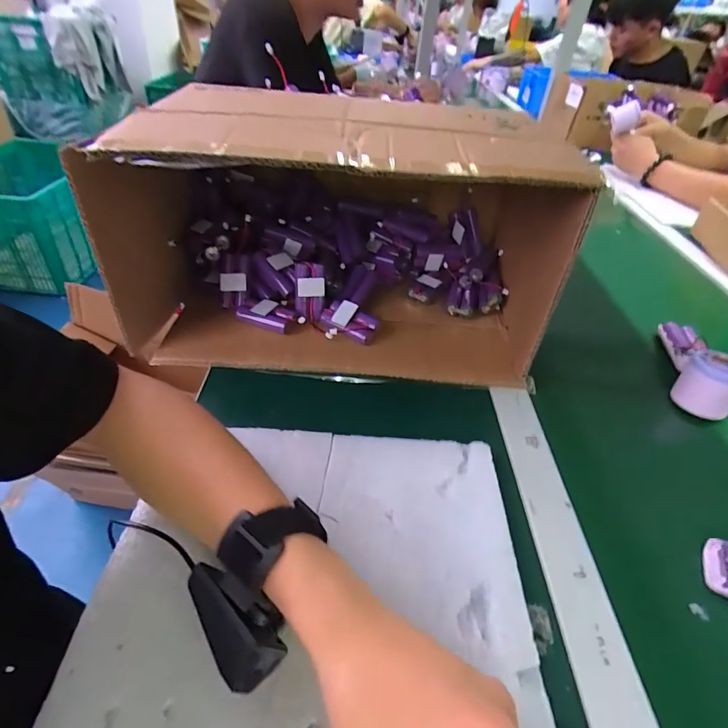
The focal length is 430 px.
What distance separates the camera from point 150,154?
320 millimetres

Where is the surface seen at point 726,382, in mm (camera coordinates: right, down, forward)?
(366, 19, 440)

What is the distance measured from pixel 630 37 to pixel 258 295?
218.9 cm

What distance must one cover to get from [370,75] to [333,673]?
192.3 centimetres

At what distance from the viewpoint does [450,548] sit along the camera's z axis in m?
0.320

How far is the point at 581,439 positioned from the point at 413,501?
264mm

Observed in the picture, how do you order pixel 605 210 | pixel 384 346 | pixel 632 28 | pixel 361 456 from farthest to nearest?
pixel 632 28 > pixel 605 210 > pixel 384 346 > pixel 361 456

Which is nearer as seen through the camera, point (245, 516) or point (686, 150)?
point (245, 516)

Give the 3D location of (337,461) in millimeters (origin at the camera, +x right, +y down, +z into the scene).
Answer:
(-22, 81, 362)

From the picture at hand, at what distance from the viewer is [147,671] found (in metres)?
0.247

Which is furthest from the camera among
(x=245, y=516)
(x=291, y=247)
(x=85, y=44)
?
(x=85, y=44)

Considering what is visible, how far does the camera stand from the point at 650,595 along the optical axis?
410 mm

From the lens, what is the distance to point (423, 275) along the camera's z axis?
0.590 metres

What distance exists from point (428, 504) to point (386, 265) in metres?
0.323

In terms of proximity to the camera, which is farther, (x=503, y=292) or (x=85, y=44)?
(x=85, y=44)

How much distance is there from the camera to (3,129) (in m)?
1.756

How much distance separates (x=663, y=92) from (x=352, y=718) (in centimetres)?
205.2

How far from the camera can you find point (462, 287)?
22.87 inches

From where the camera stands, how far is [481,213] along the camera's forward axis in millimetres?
613

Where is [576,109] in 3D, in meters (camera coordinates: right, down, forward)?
(0.689, -0.825, 1.408)

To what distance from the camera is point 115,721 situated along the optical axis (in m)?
0.230

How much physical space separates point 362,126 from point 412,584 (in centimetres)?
38.5

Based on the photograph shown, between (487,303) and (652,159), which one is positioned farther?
(652,159)
